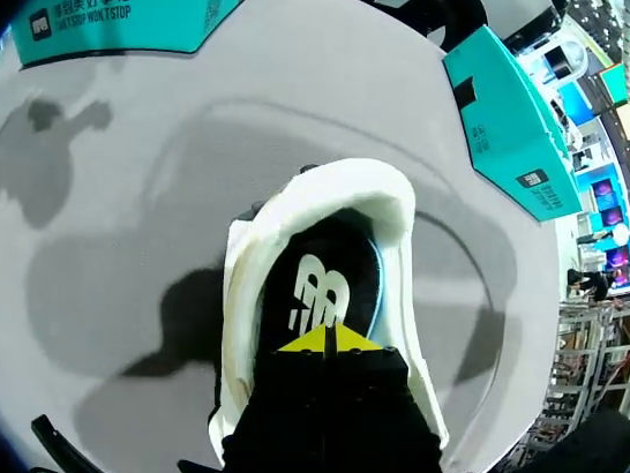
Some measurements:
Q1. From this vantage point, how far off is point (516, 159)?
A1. 25.3 cm.

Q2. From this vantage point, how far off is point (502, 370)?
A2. 27.3 cm.

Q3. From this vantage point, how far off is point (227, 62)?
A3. 19.2 cm.

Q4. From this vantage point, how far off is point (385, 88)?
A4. 26.9 cm.

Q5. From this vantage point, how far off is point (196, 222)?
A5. 16.1 cm.

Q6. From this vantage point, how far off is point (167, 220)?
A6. 15.3 cm.

